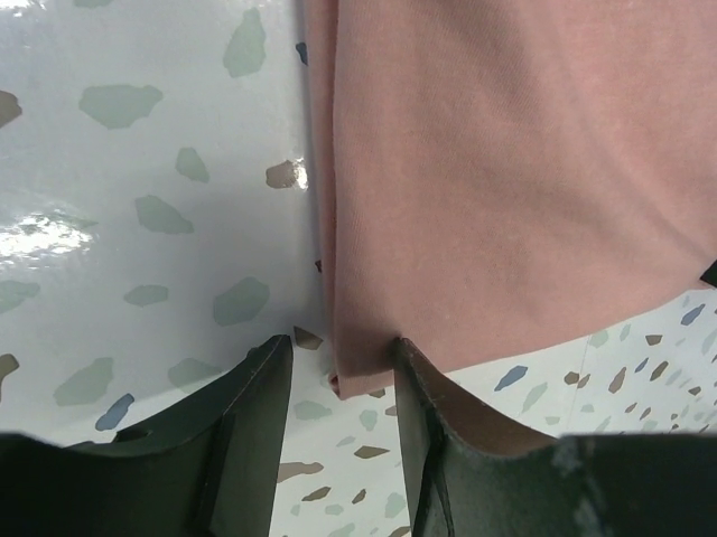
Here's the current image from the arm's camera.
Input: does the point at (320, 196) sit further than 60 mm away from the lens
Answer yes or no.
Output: yes
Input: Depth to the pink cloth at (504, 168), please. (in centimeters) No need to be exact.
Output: 13
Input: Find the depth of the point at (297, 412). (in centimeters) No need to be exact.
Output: 17
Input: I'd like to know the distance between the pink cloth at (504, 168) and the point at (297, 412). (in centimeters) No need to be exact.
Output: 12
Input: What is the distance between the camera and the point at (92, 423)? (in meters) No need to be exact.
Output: 0.14
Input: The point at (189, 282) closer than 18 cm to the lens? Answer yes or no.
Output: yes
